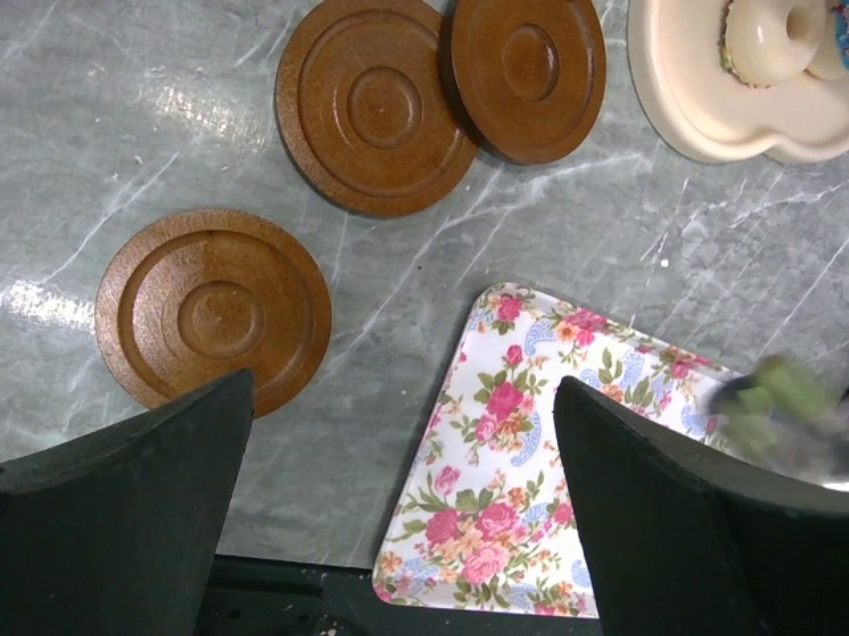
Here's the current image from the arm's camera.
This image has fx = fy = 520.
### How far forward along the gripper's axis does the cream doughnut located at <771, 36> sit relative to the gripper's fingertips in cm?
About 26.3 cm.

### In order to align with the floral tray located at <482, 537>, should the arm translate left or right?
Right.

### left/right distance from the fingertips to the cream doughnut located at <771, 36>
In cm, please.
Right: 22.0 cm.

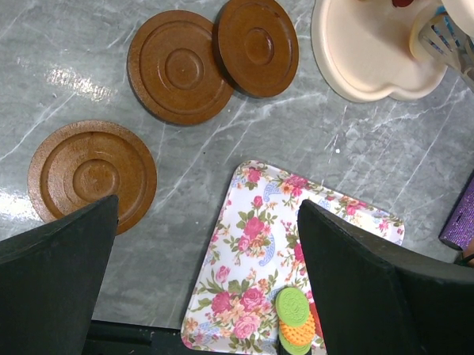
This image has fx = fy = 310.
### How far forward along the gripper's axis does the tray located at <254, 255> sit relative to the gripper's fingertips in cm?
About 7.1 cm.

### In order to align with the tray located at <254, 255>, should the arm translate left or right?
Right.

